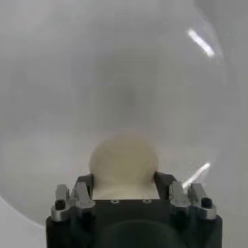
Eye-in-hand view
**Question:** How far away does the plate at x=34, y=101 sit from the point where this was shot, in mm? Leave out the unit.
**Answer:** 242

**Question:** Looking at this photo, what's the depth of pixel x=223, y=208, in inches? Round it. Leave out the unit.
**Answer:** 13

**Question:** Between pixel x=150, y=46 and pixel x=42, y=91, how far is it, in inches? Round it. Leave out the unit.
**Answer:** 5

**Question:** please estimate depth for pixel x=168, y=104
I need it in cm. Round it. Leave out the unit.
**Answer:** 29

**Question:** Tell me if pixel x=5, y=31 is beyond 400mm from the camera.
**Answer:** No.

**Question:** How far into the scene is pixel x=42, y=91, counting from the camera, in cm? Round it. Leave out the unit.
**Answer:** 24

